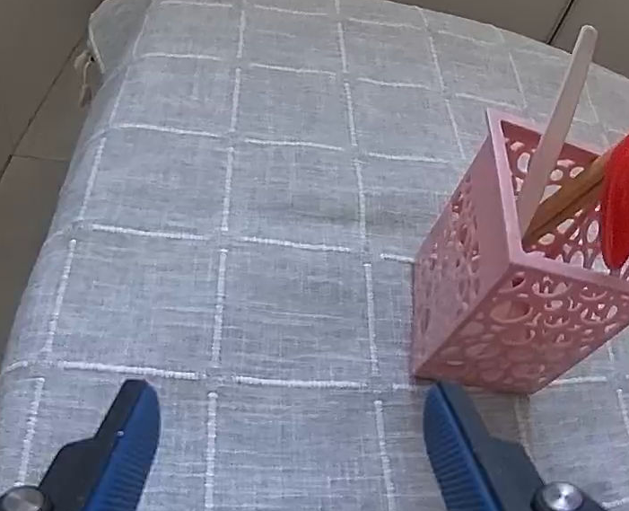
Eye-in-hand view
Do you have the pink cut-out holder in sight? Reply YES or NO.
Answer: YES.
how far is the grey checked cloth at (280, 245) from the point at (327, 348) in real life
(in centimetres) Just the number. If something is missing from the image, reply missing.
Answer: 5.8
